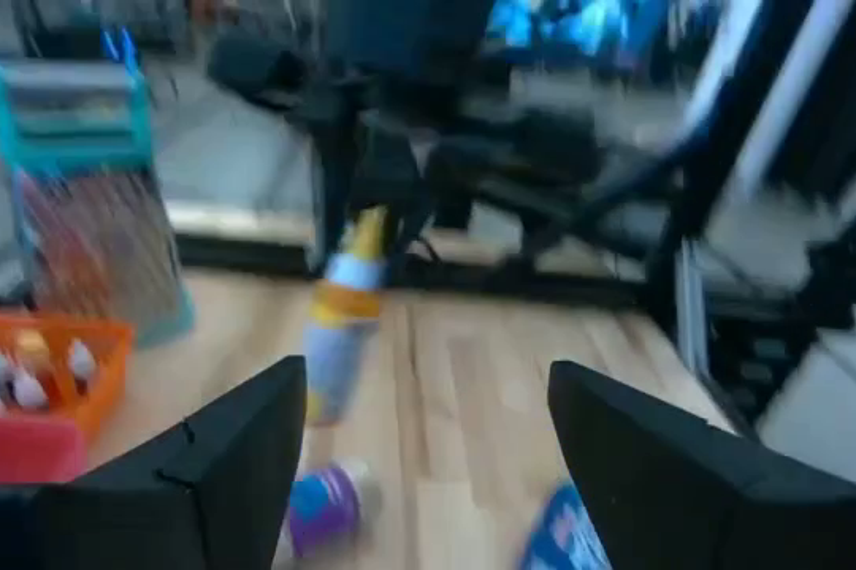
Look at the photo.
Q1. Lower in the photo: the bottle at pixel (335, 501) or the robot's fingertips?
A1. In the photo, the bottle at pixel (335, 501) appears lower than the robot's fingertips.

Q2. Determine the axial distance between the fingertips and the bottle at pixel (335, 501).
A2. That'd be 16.7 cm.

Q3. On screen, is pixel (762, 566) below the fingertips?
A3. Yes.

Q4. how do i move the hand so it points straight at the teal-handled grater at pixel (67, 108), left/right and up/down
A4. 27.0 cm to the left and 5.3 cm up should do it.

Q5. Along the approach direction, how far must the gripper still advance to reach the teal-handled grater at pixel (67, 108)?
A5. 34.5 cm from the fingertips.

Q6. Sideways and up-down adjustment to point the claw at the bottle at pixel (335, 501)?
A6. Shift 4.2 cm to the left and 18.5 cm down.

